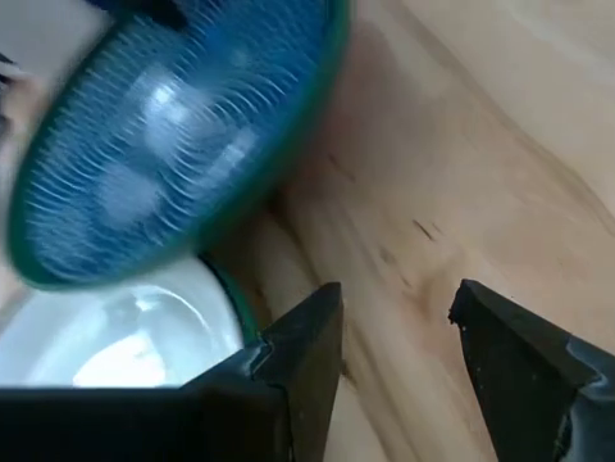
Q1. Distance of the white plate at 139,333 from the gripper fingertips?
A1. 0.210 m

